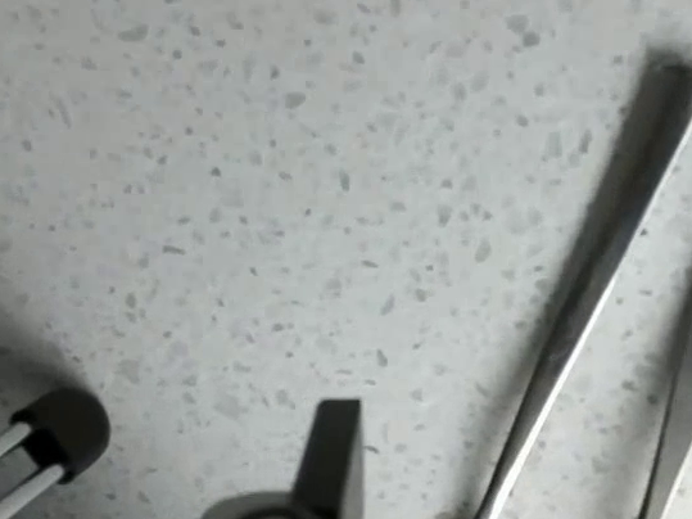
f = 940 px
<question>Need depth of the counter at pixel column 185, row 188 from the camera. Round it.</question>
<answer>9 inches</answer>
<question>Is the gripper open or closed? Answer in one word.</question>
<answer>Open</answer>
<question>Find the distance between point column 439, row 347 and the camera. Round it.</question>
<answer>8 inches</answer>
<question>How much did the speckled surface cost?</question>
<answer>The photo can't show what the speckled surface cost.</answer>
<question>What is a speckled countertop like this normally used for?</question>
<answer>Preparing food and setting things down</answer>
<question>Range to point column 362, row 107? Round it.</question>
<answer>8 inches</answer>
